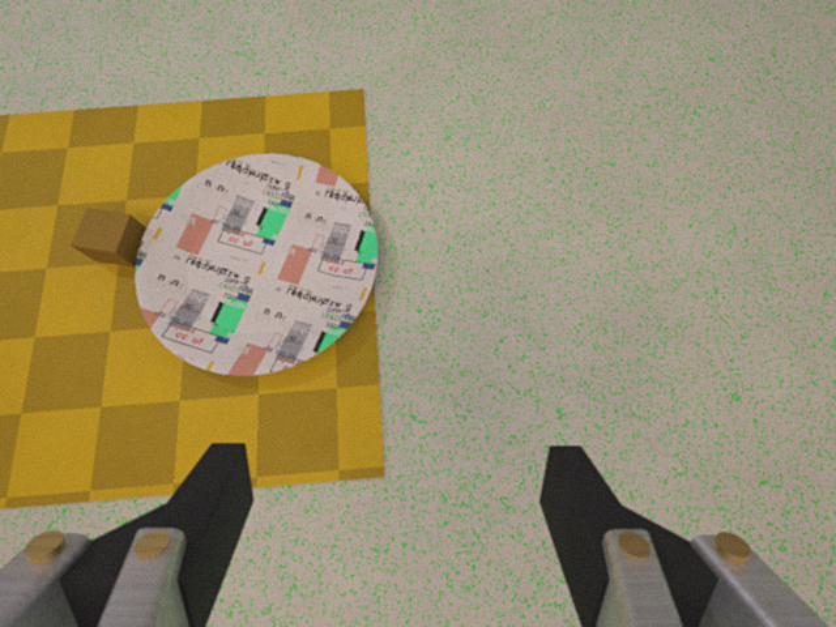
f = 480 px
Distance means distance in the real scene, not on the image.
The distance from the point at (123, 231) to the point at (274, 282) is 96 mm.
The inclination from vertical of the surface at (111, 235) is 90 degrees.
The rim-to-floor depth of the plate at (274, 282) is 9 mm.
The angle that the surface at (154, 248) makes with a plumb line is 70 degrees.
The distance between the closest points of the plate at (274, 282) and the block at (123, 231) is 4 mm.
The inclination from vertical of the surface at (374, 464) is 90 degrees.
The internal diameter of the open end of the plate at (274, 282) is 149 mm.
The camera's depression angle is 72 degrees.
